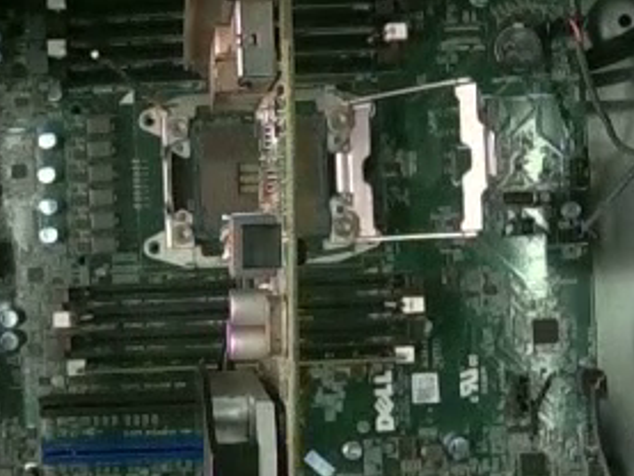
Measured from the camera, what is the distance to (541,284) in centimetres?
40.8

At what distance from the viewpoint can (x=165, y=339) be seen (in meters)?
0.392

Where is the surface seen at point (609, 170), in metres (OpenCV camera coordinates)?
(0.127, -0.030, 0.415)

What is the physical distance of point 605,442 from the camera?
0.419 meters

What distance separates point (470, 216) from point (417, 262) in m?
0.050

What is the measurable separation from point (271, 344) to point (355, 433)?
0.259m

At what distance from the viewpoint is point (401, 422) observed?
401mm

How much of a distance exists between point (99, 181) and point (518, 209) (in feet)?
0.598

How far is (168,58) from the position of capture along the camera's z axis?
394 mm

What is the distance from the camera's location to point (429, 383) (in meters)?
0.403

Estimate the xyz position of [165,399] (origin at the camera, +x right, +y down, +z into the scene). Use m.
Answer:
(-0.067, 0.071, 0.391)

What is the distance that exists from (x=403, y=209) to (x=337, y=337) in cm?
6.3

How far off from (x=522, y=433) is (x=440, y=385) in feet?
0.137

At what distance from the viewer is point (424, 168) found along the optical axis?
0.404m

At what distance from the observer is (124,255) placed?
392 mm

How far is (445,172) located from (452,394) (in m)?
0.097

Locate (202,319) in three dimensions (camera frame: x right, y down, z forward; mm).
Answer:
(-51, 36, 394)

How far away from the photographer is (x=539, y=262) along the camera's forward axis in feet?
1.339
